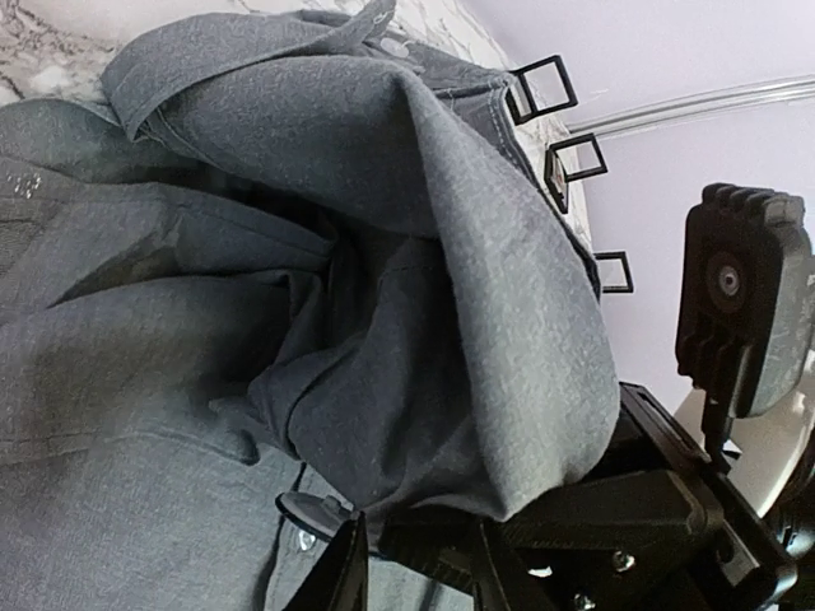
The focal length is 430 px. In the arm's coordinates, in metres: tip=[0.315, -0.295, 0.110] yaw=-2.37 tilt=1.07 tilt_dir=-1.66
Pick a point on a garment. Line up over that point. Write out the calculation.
Garment: pixel (282, 257)
Spot straight below the gripper: (220, 477)
Offset right in the image ≈ 0.010 m
Offset up in the image ≈ 0.086 m
Image right, in the arm's axes = (cos(yaw), sin(yaw)) = (cos(-2.37), sin(-2.37)) = (-0.717, -0.697)
Image up, in the arm's axes = (-sin(yaw), cos(yaw)) = (0.697, -0.717)
Move = offset right * image right + offset up * image up = 0.010 * (-0.717, -0.697) + 0.086 * (0.697, -0.717) = (0.053, -0.069) m
Target = tip + move = (0.315, -0.295) + (0.053, -0.069) = (0.368, -0.364) m
Distance to move = sqrt(0.053^2 + (-0.069)^2) = 0.087 m
Lined up before moving (within 0.02 m)? 0.087 >= 0.02, so no
